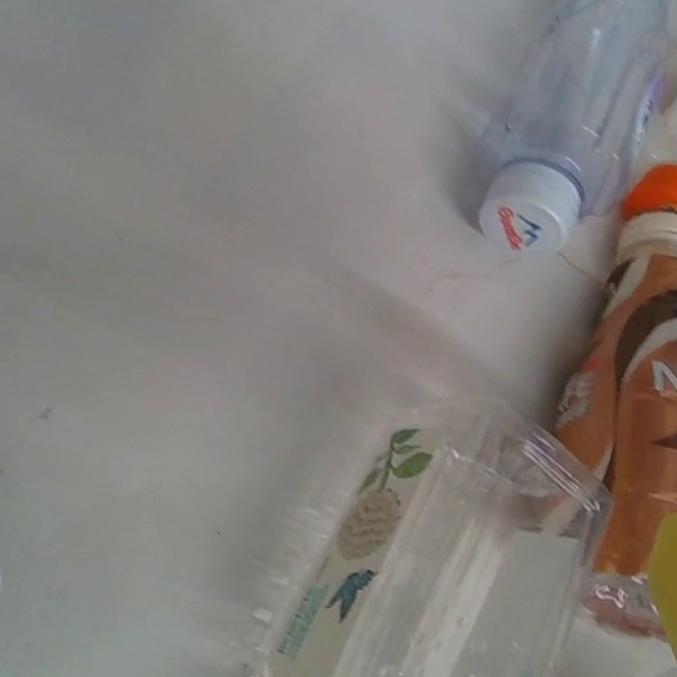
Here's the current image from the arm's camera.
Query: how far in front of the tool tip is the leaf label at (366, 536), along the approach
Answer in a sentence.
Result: In the gripper's forward direction, the gap from the tips to the leaf label at (366, 536) measures 6.1 cm.
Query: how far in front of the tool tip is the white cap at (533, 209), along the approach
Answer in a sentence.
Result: Moving straight along its axis, the tool tip reaches the level of the white cap at (533, 209) after 14.7 cm.
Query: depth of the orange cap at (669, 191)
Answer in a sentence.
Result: From the lens, the orange cap at (669, 191) is about 28.4 cm away.
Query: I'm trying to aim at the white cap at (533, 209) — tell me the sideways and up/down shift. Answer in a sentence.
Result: Getting the TCP in line with the white cap at (533, 209) takes 7.3 cm right and 0.3 cm up.
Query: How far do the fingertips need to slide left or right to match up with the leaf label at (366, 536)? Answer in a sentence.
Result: Taken left-right from the claw, the leaf label at (366, 536) is located 1.3 cm right.
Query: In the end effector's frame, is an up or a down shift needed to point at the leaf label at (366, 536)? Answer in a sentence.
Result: In the gripper's frame, pointing straight at the leaf label at (366, 536) requires the gripper to move down.
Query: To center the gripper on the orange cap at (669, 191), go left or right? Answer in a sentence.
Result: Horizontally, the orange cap at (669, 191) is offset from the gripper to the right.
